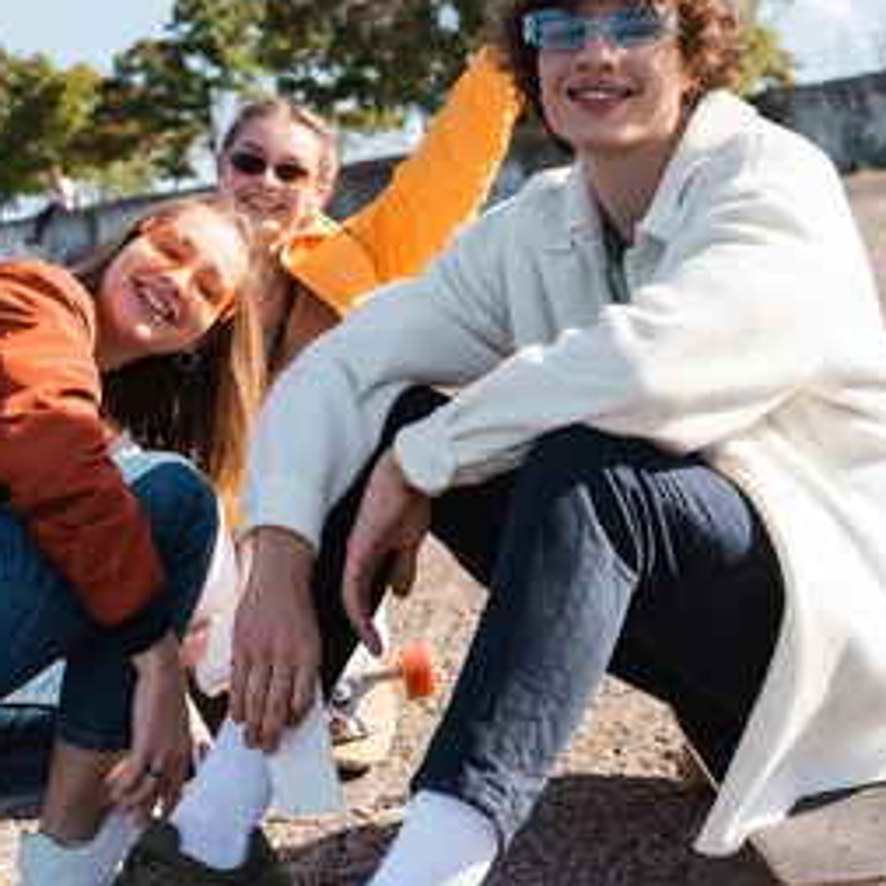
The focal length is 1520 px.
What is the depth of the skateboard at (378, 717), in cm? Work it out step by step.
Edge pixels: (430, 647), (335, 765)
Physical span ≈ 32.1 cm
Span in pixels = √((430 − 335)² + (765 − 647)²) = 151 px
Distance from the camera = focal length × physical span / span in pixels = 1520 × 32.1 / 151 = 323.1 cm
